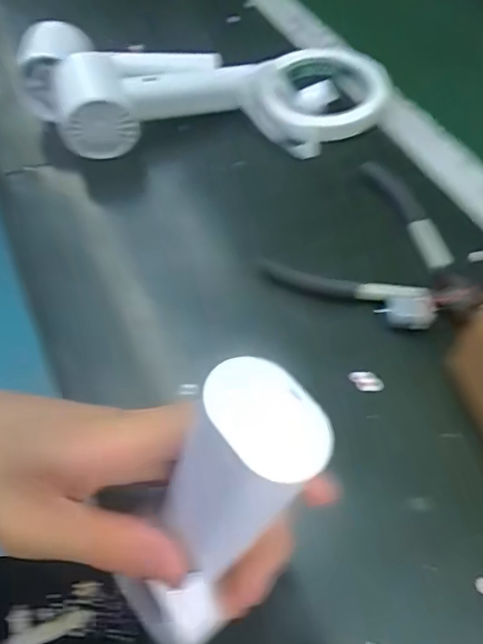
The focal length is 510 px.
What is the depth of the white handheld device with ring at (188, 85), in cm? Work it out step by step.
Opposite edges: (17, 62), (388, 98)
Actual span ≈ 30.9 cm
Span in the image = √((388 − 17)² + (98 − 62)²) = 373 px
Depth = focal length × actual span ÷ span in the image = 510 × 30.9 ÷ 373 = 42.2 cm
